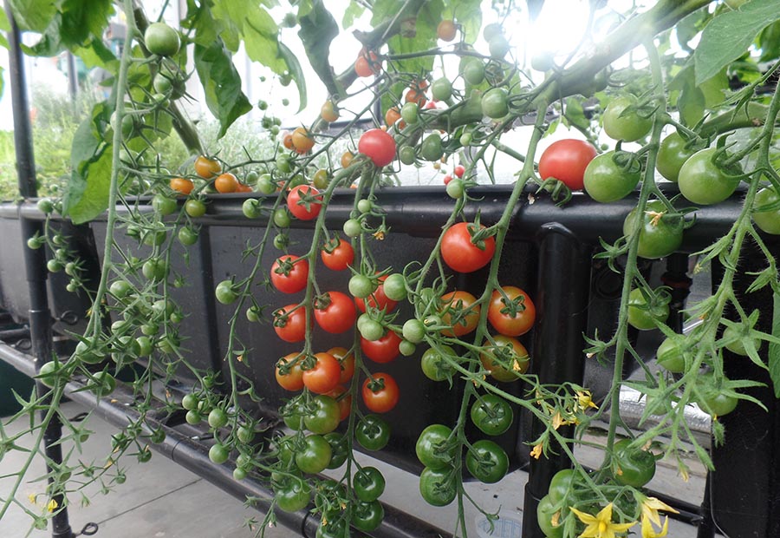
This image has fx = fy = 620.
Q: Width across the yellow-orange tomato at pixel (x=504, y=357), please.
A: 0.025 meters
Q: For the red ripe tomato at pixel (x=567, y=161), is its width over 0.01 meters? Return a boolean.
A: true
